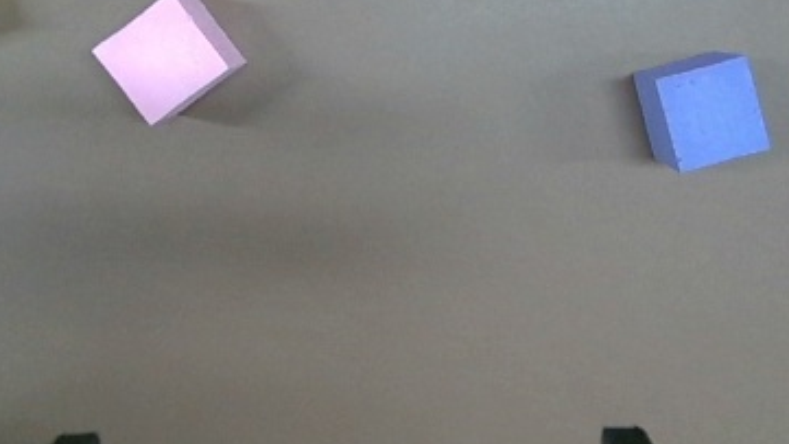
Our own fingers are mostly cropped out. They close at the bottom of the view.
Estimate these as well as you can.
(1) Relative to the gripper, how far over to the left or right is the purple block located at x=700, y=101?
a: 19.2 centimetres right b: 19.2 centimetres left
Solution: a: 19.2 centimetres right
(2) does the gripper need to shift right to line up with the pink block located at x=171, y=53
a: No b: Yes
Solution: a: No
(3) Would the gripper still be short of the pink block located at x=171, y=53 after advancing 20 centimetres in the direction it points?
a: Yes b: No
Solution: a: Yes
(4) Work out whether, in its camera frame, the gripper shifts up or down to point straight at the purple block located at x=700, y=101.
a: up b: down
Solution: a: up
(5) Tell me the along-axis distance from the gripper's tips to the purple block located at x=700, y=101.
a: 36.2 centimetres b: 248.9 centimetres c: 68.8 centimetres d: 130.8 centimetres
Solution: a: 36.2 centimetres
